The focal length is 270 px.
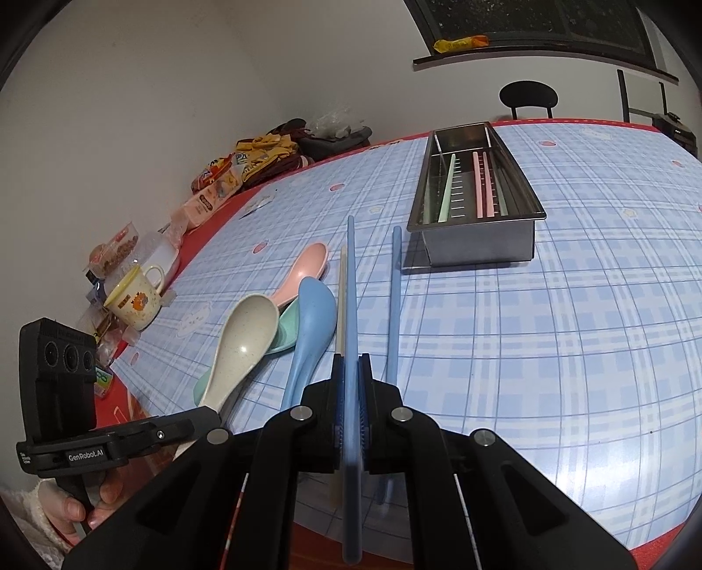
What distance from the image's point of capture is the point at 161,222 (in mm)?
726

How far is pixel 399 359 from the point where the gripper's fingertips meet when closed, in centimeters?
4.1

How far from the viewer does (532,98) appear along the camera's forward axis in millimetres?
643

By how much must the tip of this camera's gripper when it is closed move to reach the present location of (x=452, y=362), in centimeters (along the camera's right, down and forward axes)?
(5.7, 0.4, 1.2)

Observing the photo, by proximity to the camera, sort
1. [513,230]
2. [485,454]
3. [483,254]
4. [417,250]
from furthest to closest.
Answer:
[417,250] > [483,254] > [513,230] > [485,454]

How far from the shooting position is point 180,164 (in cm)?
76.6

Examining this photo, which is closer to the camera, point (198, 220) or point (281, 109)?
point (198, 220)

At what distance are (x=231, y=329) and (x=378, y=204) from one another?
22.7cm

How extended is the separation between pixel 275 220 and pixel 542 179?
39.7cm

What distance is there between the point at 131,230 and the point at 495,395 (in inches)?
25.40

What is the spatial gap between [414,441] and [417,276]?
0.15 meters

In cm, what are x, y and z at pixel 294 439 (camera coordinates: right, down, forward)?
(-1.6, 4.3, 6.9)

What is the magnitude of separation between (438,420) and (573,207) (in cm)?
22.5

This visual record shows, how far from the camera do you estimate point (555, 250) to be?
15.9 centimetres

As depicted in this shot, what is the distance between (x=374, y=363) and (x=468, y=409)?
6.6 cm

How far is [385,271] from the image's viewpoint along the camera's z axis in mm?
222

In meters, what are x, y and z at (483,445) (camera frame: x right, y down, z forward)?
(0.038, 0.044, 0.060)

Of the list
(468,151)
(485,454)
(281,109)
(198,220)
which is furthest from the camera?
(281,109)

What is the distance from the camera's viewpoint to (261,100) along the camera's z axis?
108.2 centimetres

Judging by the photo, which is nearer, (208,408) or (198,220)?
(208,408)

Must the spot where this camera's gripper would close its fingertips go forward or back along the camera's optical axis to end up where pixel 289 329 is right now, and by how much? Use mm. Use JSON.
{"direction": "forward", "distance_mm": 69}

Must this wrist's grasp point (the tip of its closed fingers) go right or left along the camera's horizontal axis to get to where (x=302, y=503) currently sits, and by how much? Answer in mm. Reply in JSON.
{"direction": "left", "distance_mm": 27}

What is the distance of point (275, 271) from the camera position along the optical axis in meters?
0.30

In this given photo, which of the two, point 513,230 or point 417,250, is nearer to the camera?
point 513,230

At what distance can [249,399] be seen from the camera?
180 mm

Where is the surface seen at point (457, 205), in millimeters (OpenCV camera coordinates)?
(109, -87, 248)

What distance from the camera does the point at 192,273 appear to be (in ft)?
1.45
